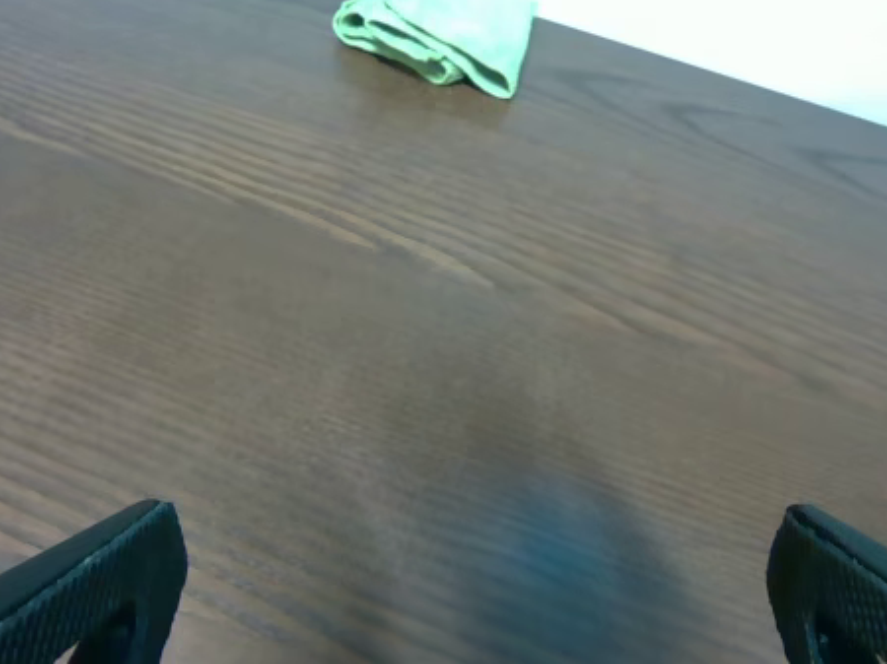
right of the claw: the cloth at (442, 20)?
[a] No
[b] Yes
[a]
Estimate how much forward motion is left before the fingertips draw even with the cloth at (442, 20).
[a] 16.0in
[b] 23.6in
[a]
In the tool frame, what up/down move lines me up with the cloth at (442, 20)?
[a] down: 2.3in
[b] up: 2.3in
[b]
